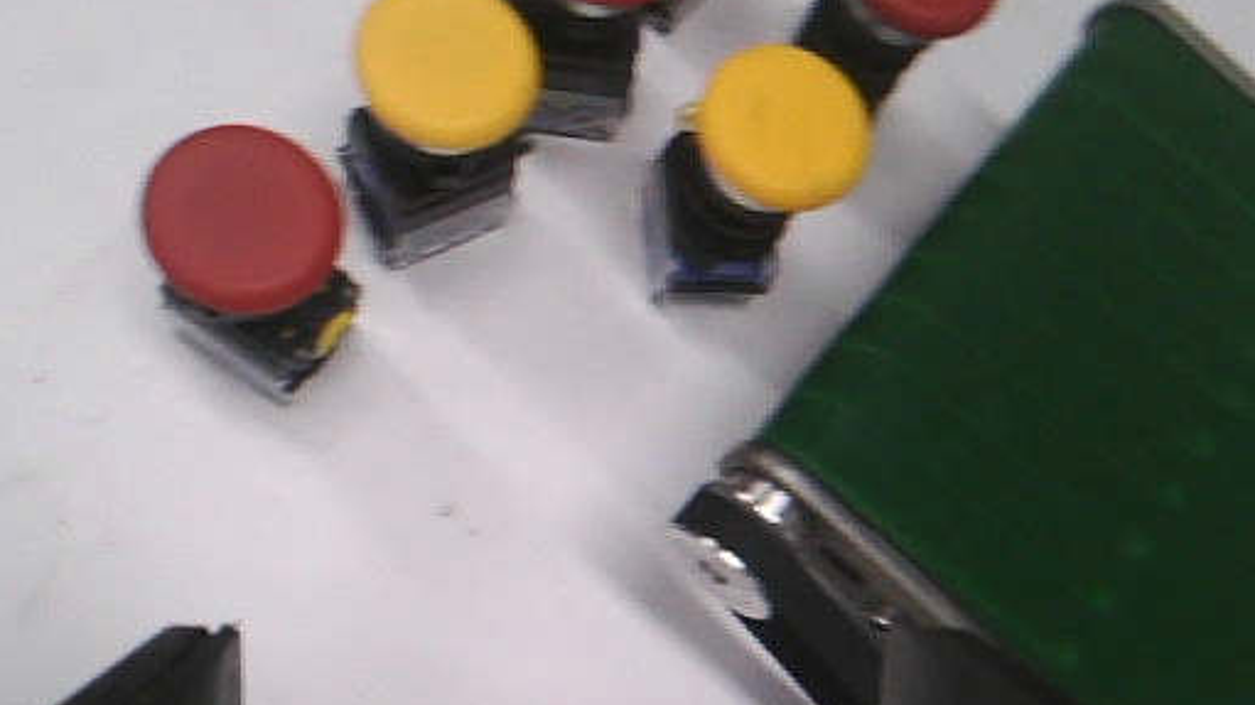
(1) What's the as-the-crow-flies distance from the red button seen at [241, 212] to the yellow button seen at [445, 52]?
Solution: 0.054 metres
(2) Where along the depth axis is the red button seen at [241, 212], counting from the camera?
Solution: 0.234 metres
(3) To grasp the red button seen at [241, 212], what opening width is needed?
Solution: 0.037 metres
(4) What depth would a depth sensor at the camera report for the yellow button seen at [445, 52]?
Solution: 0.249 metres
